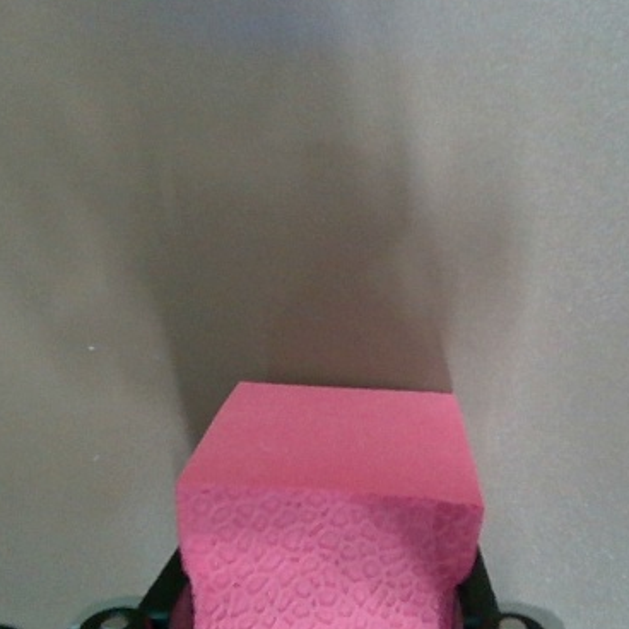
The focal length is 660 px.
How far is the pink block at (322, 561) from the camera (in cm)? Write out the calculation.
True size ≈ 5.6 cm
Edges: (183, 561), (472, 561)
Size in the image = 472 − 183 = 289 px
Depth = focal length × true size ÷ size in the image = 660 × 5.6 ÷ 289 = 12.8 cm
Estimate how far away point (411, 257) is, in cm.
16.6
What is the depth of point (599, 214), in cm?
15.7
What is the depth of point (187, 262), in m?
0.174
